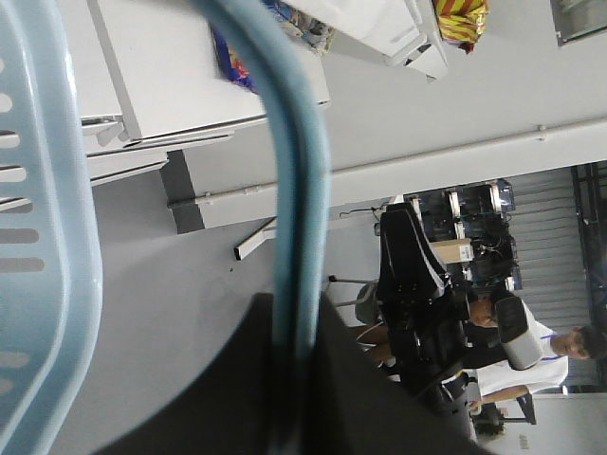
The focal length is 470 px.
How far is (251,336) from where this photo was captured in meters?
0.09

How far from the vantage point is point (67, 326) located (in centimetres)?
24.8

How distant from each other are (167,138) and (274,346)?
1.760 feet

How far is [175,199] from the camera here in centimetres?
160.9

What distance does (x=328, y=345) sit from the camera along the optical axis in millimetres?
87

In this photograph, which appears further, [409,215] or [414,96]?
[414,96]

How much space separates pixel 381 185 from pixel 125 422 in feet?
3.24

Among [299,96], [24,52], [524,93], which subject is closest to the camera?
[299,96]

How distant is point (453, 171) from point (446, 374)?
1.04 meters

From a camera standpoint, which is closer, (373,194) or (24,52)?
(24,52)

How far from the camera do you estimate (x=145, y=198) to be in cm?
150.5

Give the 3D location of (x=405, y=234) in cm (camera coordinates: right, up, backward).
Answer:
(9.5, -2.4, -39.5)

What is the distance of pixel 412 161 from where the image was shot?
4.512 ft

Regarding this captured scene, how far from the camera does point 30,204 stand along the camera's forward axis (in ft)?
0.81

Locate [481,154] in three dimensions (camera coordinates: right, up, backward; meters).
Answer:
(0.530, 0.147, -1.326)

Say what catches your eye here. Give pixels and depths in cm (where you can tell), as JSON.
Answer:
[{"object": "handle", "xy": [299, 190], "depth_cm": 8.5}, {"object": "person", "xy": [569, 352]}]

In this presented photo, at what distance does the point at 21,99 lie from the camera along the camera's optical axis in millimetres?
230
